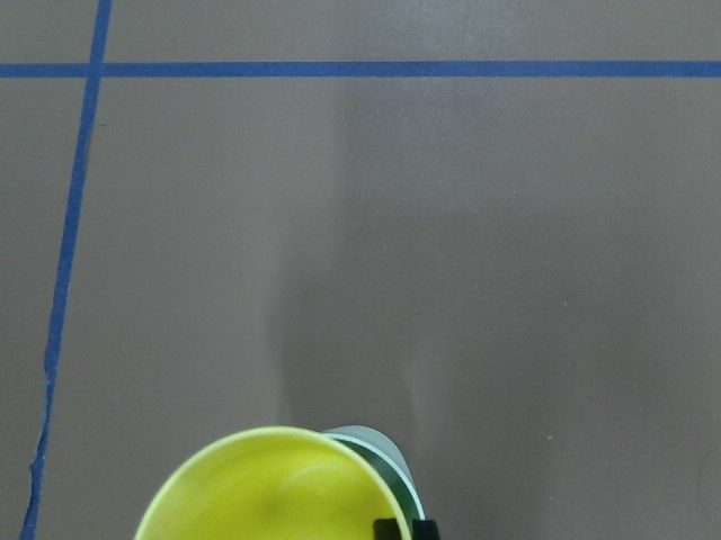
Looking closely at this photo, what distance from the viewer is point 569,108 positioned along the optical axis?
30.7 centimetres

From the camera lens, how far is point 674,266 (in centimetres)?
28.9

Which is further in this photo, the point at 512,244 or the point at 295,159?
the point at 295,159

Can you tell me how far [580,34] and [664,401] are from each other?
217 mm

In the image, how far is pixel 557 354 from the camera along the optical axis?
0.290 metres

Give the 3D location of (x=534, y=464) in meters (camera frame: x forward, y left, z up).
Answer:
(0.284, -0.095, -0.108)

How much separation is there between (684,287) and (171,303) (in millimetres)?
298

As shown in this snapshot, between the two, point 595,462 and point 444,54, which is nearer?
point 595,462

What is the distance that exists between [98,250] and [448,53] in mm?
253

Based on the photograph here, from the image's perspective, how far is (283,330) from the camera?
310 millimetres

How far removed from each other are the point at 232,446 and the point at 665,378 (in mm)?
232

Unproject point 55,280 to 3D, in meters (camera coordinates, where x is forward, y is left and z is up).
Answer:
(0.333, 0.196, -0.008)

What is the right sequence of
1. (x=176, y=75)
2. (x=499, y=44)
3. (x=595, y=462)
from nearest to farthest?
(x=595, y=462) → (x=499, y=44) → (x=176, y=75)

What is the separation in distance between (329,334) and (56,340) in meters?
0.175

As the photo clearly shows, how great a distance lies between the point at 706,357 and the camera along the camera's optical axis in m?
0.281

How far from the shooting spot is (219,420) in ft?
1.011

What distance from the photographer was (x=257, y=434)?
0.188 m

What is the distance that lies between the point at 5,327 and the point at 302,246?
201 millimetres

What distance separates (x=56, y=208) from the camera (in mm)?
339

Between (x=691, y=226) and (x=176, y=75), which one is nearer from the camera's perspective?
(x=691, y=226)

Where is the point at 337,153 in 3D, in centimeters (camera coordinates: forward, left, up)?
(32.0, 1.4, 7.1)

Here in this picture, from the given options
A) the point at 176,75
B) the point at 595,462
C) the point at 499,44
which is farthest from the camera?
the point at 176,75

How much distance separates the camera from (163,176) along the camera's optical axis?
0.333 meters
